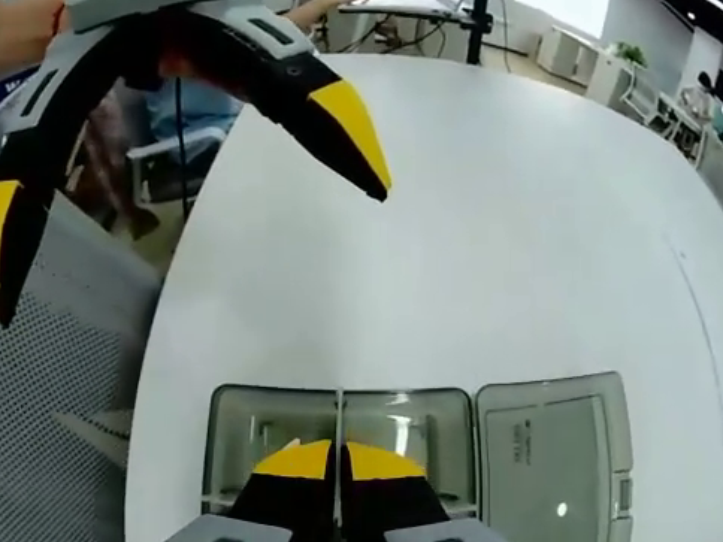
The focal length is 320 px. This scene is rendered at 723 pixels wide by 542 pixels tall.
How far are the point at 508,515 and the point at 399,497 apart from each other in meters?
0.094

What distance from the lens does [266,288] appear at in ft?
0.675

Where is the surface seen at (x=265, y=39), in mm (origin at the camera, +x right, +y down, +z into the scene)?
(-37, -97, 101)

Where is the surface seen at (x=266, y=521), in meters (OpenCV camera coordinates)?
(-0.020, 0.055, 0.051)

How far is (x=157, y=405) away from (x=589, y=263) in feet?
1.163

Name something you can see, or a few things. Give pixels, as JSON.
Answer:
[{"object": "clear divider", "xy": [338, 417]}]

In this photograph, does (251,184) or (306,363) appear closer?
(306,363)

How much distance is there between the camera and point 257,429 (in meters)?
0.150

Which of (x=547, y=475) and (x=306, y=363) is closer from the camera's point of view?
(x=547, y=475)

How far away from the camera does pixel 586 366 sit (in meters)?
0.178

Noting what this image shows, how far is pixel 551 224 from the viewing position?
0.837ft

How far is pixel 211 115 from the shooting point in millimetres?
746

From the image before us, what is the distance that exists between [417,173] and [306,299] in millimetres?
161

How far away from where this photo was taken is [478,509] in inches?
4.19

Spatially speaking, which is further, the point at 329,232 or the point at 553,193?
the point at 553,193

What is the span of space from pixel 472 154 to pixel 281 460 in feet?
1.072

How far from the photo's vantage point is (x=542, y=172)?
1.000 ft

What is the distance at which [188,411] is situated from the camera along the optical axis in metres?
0.154
